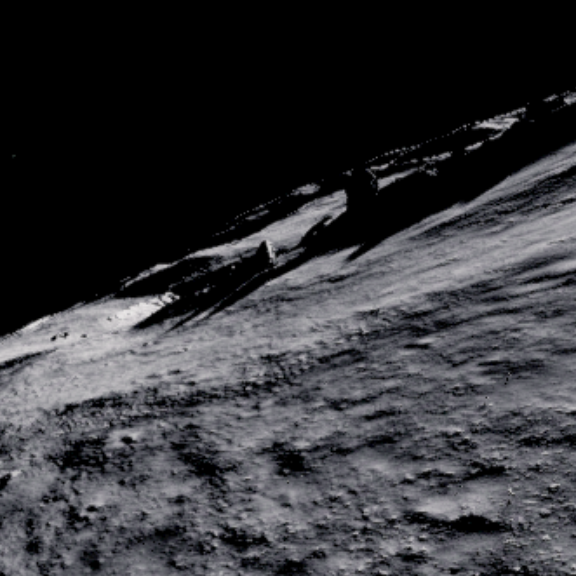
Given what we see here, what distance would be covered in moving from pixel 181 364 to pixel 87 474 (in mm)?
9506

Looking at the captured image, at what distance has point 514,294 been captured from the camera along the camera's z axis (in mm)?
14635

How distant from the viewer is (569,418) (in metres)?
8.22

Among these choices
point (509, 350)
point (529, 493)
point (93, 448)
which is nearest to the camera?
point (529, 493)

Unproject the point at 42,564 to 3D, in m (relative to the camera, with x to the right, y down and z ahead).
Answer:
(-4.88, 5.53, 10.16)

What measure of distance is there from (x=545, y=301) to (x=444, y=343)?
7.22 ft

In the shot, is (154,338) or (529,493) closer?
(529,493)

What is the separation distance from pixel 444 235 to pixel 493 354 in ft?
60.7

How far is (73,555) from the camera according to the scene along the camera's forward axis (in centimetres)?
999

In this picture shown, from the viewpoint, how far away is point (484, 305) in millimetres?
14848

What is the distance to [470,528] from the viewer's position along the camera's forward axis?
6.79 m

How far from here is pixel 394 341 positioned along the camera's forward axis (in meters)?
15.0

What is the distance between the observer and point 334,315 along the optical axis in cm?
2160

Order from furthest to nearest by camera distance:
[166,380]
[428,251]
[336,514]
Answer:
1. [428,251]
2. [166,380]
3. [336,514]

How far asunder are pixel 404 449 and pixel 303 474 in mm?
1762

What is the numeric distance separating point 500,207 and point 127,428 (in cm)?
2150

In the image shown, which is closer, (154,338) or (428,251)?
(428,251)

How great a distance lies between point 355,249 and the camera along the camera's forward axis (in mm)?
39109

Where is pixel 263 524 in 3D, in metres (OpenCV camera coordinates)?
(-0.42, 3.68, 8.53)

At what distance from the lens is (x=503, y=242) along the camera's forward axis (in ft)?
71.6

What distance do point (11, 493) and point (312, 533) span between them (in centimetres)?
1096

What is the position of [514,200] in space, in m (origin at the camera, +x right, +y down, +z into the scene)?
(10.59, -4.10, 29.75)

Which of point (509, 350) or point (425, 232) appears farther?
point (425, 232)
